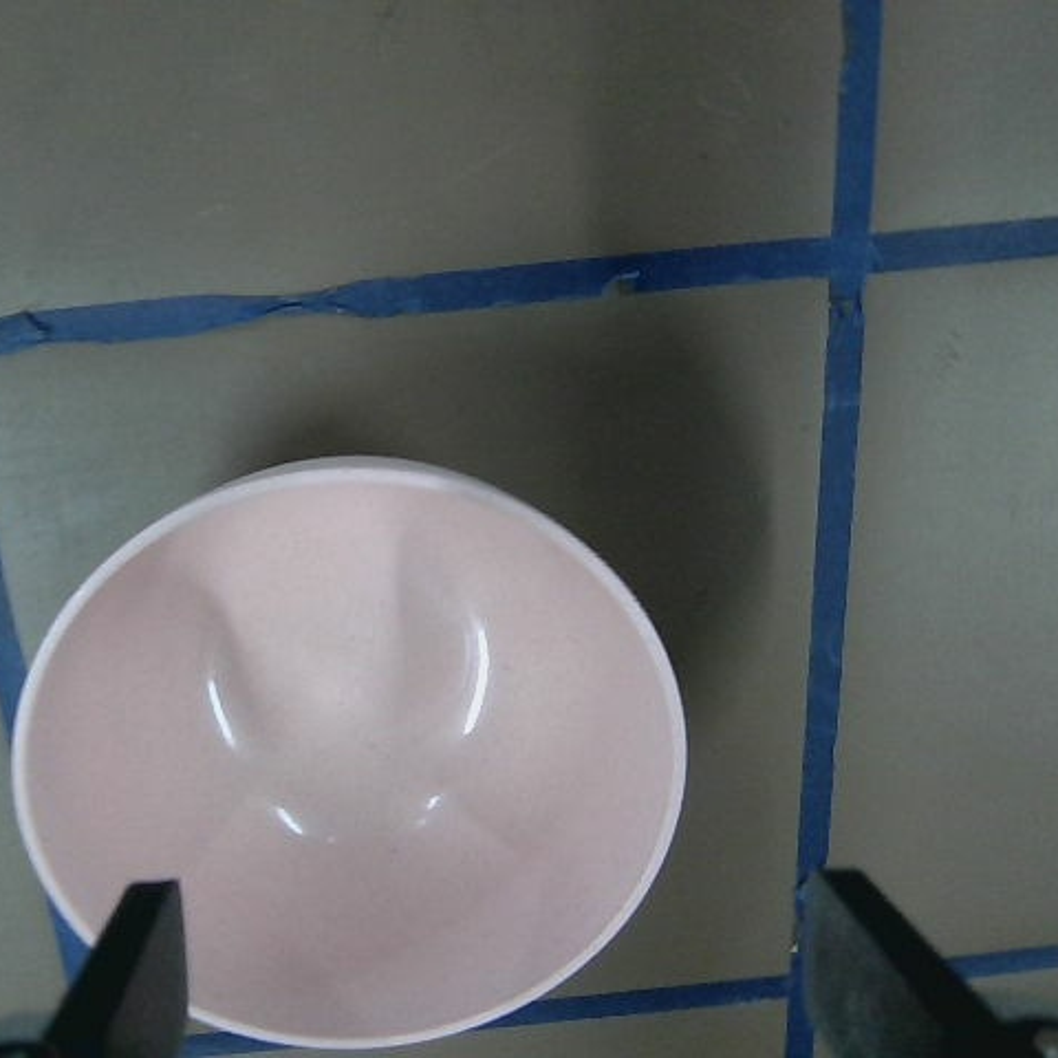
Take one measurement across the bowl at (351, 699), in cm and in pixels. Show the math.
True span ≈ 14.8 cm
Edges: (95, 571), (609, 936)
Span in pixels = √((609 − 95)² + (936 − 571)²) = 630 px
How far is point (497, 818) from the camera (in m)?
0.289
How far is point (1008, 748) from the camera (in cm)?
31.2
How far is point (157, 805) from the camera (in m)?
0.269
